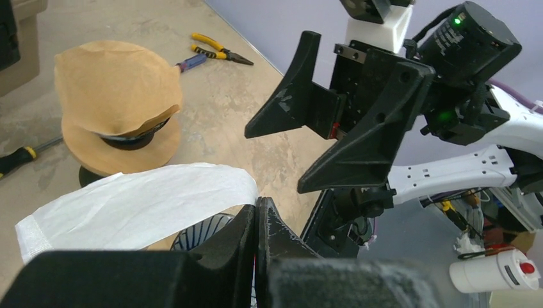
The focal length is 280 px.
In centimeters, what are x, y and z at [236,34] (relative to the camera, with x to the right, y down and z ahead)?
(-10.7, -33.1, 74.4)

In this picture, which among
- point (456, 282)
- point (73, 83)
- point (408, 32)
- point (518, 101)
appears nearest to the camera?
point (73, 83)

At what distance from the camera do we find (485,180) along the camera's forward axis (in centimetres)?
43.2

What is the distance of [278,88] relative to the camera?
277 mm

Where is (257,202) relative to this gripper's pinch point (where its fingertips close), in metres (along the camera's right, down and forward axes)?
(-0.001, -0.002, -0.015)

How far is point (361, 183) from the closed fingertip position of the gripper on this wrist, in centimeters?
11.7

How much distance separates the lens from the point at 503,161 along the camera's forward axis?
16.67 inches

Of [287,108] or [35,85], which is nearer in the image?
[287,108]

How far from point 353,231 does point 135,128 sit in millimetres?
512

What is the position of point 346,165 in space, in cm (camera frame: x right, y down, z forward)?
(5.6, 0.7, 22.1)

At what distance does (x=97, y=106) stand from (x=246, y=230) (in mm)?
214

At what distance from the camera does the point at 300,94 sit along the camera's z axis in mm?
287

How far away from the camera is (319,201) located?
62.0 centimetres

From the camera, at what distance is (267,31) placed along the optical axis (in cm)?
76.4

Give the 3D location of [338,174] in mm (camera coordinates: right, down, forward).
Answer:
(50, 14, 222)

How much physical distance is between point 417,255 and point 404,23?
0.671m

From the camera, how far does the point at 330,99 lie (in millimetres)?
276

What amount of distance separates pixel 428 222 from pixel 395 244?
0.652ft

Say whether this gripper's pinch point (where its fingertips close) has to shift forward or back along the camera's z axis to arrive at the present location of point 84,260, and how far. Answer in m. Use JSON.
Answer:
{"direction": "back", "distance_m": 0.116}

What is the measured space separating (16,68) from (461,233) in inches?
44.86

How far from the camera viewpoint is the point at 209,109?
1.896ft

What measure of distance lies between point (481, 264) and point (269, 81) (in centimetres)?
72.3

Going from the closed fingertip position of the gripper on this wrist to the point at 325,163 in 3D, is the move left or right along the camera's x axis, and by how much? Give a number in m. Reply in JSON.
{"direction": "right", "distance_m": 0.046}

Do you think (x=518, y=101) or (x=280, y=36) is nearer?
(x=518, y=101)

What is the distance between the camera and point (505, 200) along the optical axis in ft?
3.785

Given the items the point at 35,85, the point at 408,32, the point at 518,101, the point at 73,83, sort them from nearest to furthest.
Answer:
1. the point at 73,83
2. the point at 518,101
3. the point at 35,85
4. the point at 408,32

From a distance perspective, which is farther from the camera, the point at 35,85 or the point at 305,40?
the point at 35,85
